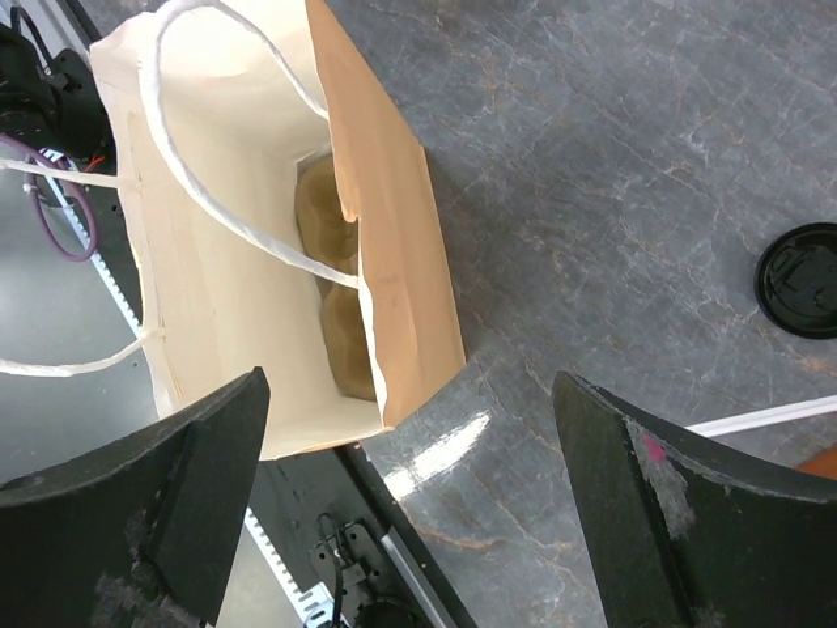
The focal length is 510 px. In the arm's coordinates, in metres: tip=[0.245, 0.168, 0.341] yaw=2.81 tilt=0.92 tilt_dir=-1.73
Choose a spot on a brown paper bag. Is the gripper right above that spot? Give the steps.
Brown paper bag: pixel (233, 310)
Going straight down, the gripper lands at: (491, 348)
Offset right in the picture ≈ -0.144 m
Offset up in the picture ≈ 0.030 m
Picture right, in the arm's axes = (cos(yaw), sin(yaw)) = (cos(2.81), sin(2.81)) = (-0.946, 0.326)
Picture up, in the arm's axes = (-sin(yaw), cos(yaw)) = (-0.326, -0.946)
Move = offset right × picture right + offset up × picture up = -0.144 × (-0.946, 0.326) + 0.030 × (-0.326, -0.946) = (0.126, -0.075) m
New position = tip + move = (0.245, 0.168) + (0.126, -0.075) = (0.371, 0.093) m
Length of the move = √(0.126² + (-0.075)²) = 0.147 m
Lined up (within 0.02 m)? 0.147 ≥ 0.02, so no
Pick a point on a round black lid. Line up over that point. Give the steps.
Round black lid: pixel (798, 267)
Going straight down, the gripper lands at: (491, 348)
Offset right in the picture ≈ 0.247 m
Offset up in the picture ≈ 0.065 m
Picture right, in the arm's axes = (cos(yaw), sin(yaw)) = (cos(2.81), sin(2.81)) = (-0.946, 0.326)
Picture up, in the arm's axes = (-sin(yaw), cos(yaw)) = (-0.326, -0.946)
Move = offset right × picture right + offset up × picture up = 0.247 × (-0.946, 0.326) + 0.065 × (-0.326, -0.946) = (-0.255, 0.019) m
New position = tip + move = (0.245, 0.168) + (-0.255, 0.019) = (-0.010, 0.187) m
Length of the move = √((-0.255)² + 0.019²) = 0.256 m
Lined up before the move (within 0.02 m)? 0.256 ≥ 0.02, so no
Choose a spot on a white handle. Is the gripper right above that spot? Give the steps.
White handle: pixel (166, 143)
Going straight down, the gripper lands at: (491, 348)
Offset right in the picture ≈ -0.066 m
Offset up in the picture ≈ 0.070 m
Picture right, in the arm's axes = (cos(yaw), sin(yaw)) = (cos(2.81), sin(2.81)) = (-0.946, 0.326)
Picture up, in the arm's axes = (-sin(yaw), cos(yaw)) = (-0.326, -0.946)
Move = offset right × picture right + offset up × picture up = -0.066 × (-0.946, 0.326) + 0.070 × (-0.326, -0.946) = (0.040, -0.088) m
New position = tip + move = (0.245, 0.168) + (0.040, -0.088) = (0.285, 0.080) m
Length of the move = √(0.040² + (-0.088)²) = 0.097 m
Lined up (within 0.02 m)? 0.097 ≥ 0.02, so no
